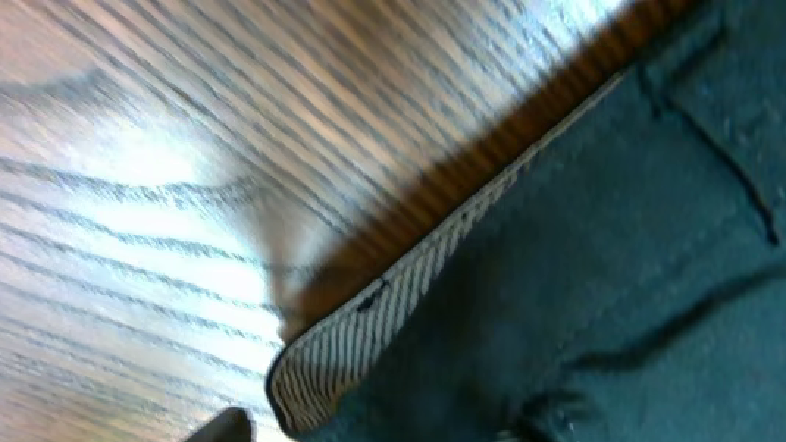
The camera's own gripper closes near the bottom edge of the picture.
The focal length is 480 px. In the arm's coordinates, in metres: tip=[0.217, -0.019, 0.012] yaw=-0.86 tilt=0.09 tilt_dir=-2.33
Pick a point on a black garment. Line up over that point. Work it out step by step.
Black garment: pixel (619, 337)
Where the gripper would land: (373, 434)
Offset right in the image ≈ 0.048 m
Offset up in the image ≈ 0.018 m
Image right, in the arm's axes = (cos(yaw), sin(yaw)) = (cos(-0.86), sin(-0.86)) = (0.652, -0.758)
Image up, in the arm's axes = (-sin(yaw), cos(yaw)) = (0.758, 0.652)
Move = offset right * image right + offset up * image up = 0.048 * (0.652, -0.758) + 0.018 * (0.758, 0.652) = (0.045, -0.025) m
New position = tip + move = (0.217, -0.019) + (0.045, -0.025) = (0.262, -0.044) m
Distance to move = sqrt(0.045^2 + (-0.025)^2) = 0.051 m
Already lined up (within 0.02 m)? 0.051 >= 0.02, so no
